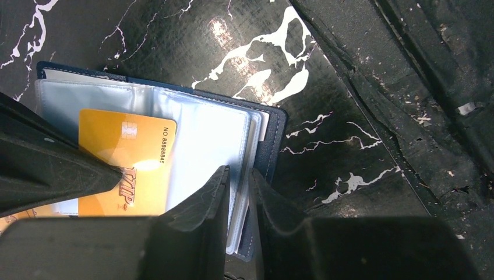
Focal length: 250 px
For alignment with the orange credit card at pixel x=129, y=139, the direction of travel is left.
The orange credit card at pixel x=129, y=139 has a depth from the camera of 0.150 meters.
